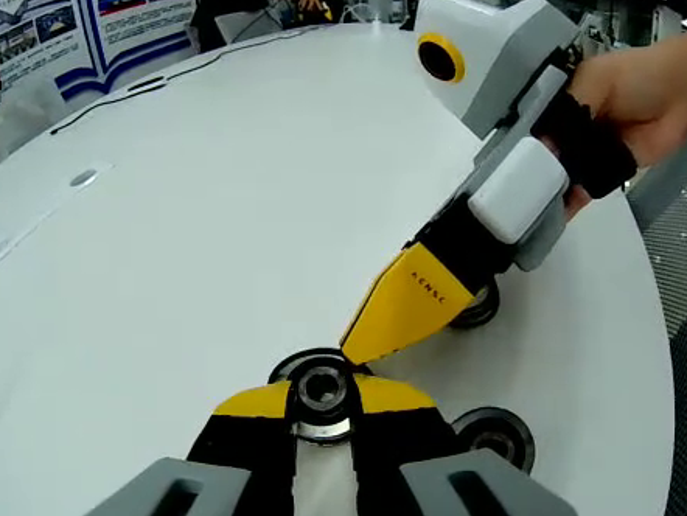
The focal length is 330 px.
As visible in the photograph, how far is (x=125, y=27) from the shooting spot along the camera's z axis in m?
1.406

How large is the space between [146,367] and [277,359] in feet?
0.244

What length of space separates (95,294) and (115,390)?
86mm

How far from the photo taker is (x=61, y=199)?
285mm

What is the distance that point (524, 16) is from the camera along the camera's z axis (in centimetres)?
9.0

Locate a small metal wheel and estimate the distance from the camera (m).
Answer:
[320, 395], 0.133 m

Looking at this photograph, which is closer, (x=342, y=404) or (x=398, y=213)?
(x=342, y=404)

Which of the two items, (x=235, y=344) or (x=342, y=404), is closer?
(x=342, y=404)

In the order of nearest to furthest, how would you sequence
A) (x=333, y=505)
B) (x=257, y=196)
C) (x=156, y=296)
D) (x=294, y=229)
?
1. (x=333, y=505)
2. (x=156, y=296)
3. (x=294, y=229)
4. (x=257, y=196)

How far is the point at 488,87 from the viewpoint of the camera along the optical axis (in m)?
0.124

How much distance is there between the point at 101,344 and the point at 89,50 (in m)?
2.225

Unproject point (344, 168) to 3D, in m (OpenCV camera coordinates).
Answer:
(0.001, -0.078, 0.282)

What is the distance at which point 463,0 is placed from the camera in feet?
0.341

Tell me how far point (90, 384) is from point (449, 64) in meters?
0.255

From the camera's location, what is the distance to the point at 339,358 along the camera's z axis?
139mm

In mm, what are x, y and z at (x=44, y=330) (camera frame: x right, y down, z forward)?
(-212, 59, 159)

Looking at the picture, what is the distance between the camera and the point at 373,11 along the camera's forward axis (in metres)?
1.929

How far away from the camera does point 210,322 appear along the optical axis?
0.566 ft
